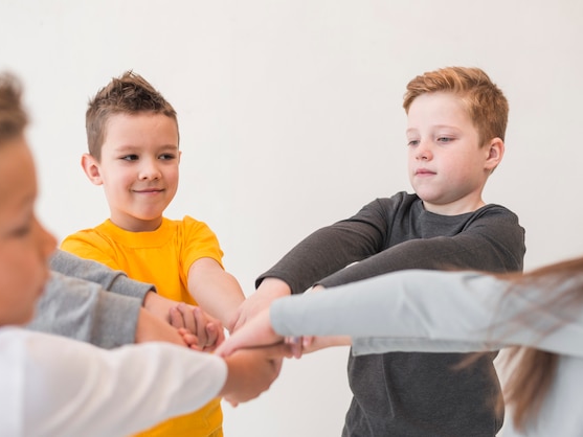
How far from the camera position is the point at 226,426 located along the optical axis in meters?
2.40

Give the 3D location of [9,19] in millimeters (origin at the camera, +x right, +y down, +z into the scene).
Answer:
(-866, -614, 2430)

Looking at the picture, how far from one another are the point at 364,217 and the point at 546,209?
85 cm

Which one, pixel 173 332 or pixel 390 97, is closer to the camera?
pixel 173 332

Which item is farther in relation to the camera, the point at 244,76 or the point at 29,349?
the point at 244,76

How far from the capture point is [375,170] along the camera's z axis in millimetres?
2196

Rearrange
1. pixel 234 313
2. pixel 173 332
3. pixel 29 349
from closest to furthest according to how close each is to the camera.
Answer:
pixel 29 349 < pixel 173 332 < pixel 234 313

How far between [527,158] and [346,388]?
832 millimetres

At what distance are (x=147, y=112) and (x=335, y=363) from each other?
3.51 ft

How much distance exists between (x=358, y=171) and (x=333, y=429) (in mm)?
761

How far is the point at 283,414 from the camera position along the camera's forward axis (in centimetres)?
236

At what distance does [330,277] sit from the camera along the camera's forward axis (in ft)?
4.06

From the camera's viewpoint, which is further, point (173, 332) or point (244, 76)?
point (244, 76)

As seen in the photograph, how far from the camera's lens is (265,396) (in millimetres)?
2375

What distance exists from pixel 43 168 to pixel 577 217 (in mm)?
1592

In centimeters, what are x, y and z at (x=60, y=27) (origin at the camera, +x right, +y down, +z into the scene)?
(-71, -58, 242)

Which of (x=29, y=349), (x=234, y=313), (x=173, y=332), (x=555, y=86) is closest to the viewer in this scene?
(x=29, y=349)

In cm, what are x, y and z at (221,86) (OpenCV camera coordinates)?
(-21, -39, 232)

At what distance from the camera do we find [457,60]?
2.17 m

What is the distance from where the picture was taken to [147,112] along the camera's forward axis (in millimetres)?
1527

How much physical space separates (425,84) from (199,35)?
1.03 m

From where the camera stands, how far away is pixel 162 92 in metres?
2.35

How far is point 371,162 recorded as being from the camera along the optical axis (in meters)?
2.20
